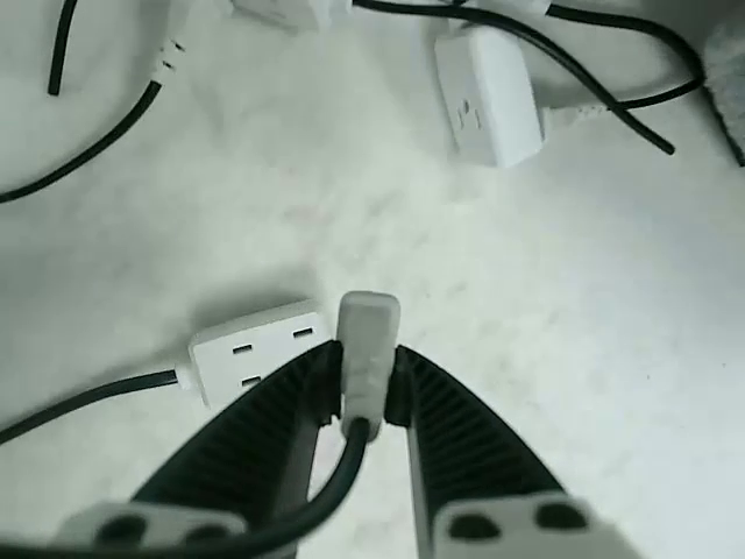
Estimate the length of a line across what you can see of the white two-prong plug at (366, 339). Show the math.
True size ~ 2.9 cm
Opposite edges: (356, 418), (372, 292)
Size in the image = sqrt((372 - 356)**2 + (418 - 292)**2) = 127 px
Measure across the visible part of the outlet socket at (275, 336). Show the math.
True size ~ 5.0 cm
Opposite edges: (196, 377), (319, 315)
Size in the image = sqrt((319 - 196)**2 + (377 - 315)**2) = 138 px
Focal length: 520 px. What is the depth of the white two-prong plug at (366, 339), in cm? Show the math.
Depth = focal length * true size / size in the image = 520 * 2.9 / 127 = 11.9 cm
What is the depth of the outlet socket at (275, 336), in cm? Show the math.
Depth = focal length * true size / size in the image = 520 * 5.0 / 138 = 18.8 cm
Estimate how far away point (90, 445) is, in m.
0.197
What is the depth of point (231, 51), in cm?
19.9
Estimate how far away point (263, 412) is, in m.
0.102
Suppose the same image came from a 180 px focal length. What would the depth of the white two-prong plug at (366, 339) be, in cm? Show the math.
Depth = focal length * true size / size in the image = 180 * 2.9 / 127 = 4.1 cm
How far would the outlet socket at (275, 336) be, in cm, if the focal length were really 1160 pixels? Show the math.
Depth = focal length * true size / size in the image = 1160 * 5.0 / 138 = 42.0 cm
